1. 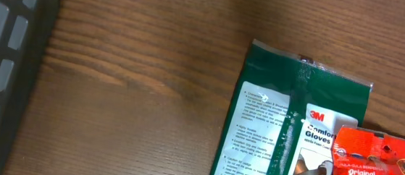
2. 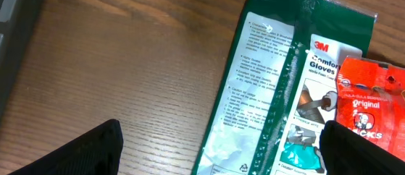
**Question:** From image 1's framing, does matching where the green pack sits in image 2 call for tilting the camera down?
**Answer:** yes

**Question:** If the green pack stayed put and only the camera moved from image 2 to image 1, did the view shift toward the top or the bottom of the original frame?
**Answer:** the top

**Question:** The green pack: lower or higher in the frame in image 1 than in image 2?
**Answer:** lower

